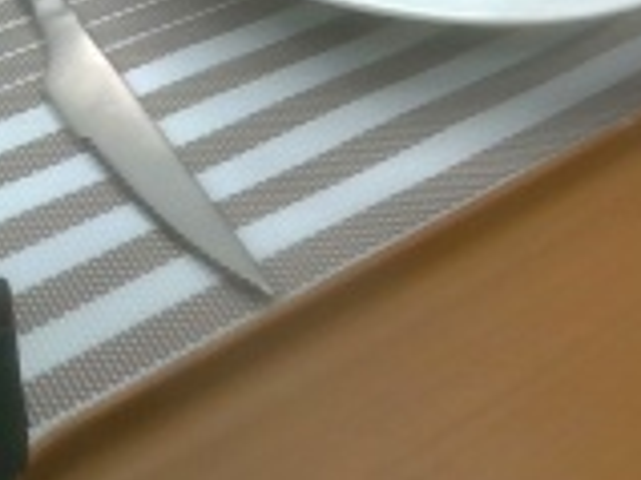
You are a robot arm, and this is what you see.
Comparing how far the spot at 372,268 and the spot at 401,179 are from the camera, the farther is the spot at 401,179.
The spot at 606,167 has a depth from the camera of 9 inches.
From the lens, the spot at 610,42 is about 11 inches away.
In this image, the depth of the spot at 34,18 is roughly 10 inches.
Between the spot at 94,477 and the spot at 199,324, the one more in the foreground is the spot at 94,477.
